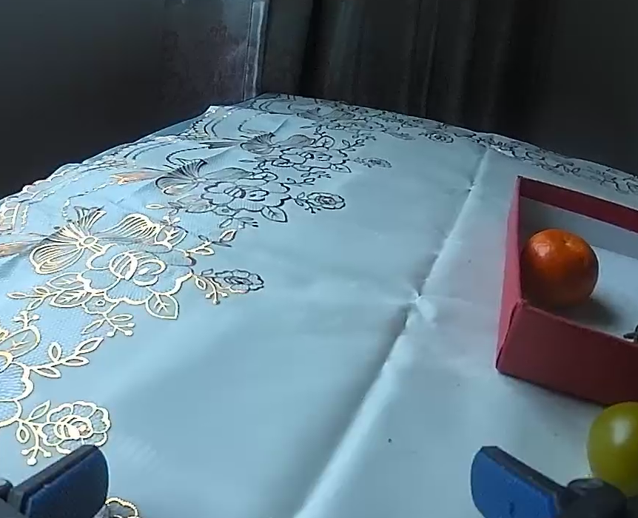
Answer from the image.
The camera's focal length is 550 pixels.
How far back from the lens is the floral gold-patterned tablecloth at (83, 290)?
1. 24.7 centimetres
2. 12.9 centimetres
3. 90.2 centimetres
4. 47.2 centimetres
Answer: 1
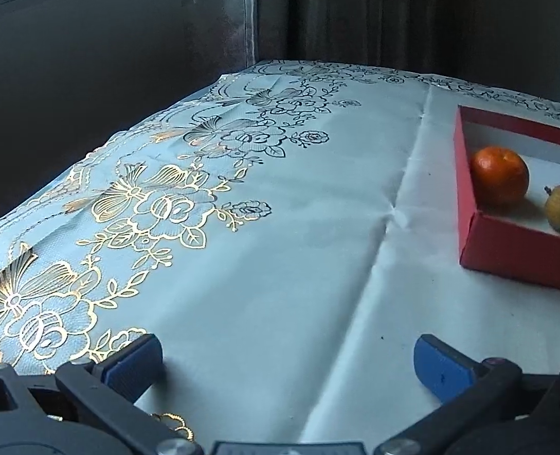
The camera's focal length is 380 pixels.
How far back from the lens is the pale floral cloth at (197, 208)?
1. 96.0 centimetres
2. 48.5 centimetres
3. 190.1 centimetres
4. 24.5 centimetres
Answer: 4
